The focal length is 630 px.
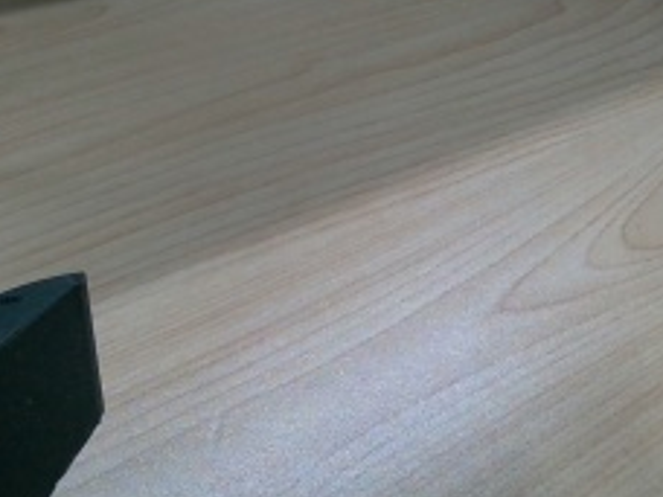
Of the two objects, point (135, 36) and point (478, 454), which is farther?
point (135, 36)

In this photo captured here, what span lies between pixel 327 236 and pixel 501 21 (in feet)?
0.698

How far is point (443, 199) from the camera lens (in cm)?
24.4

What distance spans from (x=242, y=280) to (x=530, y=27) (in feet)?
0.820

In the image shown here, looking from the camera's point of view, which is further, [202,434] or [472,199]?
[472,199]

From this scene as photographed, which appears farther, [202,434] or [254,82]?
[254,82]

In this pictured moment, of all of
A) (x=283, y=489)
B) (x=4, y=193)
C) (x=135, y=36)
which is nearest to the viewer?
(x=283, y=489)

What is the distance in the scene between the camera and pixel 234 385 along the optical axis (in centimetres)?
18.0

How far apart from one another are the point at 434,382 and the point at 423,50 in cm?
21.2

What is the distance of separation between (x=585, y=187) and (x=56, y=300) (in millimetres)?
219

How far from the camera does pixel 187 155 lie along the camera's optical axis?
10.26 inches

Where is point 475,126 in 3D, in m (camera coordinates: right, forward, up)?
(0.064, 0.283, 0.055)

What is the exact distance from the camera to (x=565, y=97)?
304 millimetres

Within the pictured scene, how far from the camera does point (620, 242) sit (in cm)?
22.8

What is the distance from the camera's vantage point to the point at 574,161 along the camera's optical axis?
265 millimetres

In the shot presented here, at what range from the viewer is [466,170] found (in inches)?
10.17

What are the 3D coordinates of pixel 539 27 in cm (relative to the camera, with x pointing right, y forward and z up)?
(11.9, 36.2, 12.7)

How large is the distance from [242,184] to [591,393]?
14.5 centimetres

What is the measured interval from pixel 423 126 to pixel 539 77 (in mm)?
80

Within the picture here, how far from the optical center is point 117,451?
0.163 m

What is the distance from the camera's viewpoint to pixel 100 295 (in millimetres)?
203

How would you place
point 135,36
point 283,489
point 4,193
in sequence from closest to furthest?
point 283,489, point 4,193, point 135,36

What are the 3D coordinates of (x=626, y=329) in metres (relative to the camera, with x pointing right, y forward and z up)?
(0.093, 0.198, -0.026)
